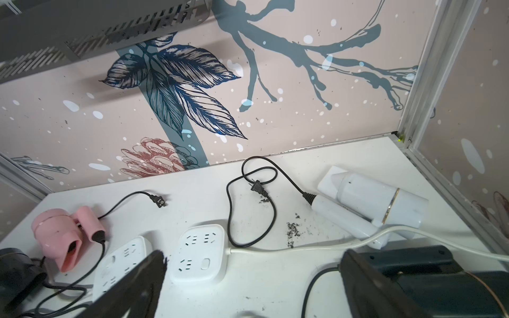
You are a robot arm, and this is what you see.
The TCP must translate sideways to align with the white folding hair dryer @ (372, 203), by 0.196 m right.
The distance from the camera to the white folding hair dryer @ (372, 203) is 0.297 m.
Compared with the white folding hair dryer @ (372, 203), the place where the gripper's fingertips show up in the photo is lower.
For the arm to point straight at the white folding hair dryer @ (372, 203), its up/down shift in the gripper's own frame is 0.108 m down.
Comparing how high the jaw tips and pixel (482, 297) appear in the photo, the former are higher.
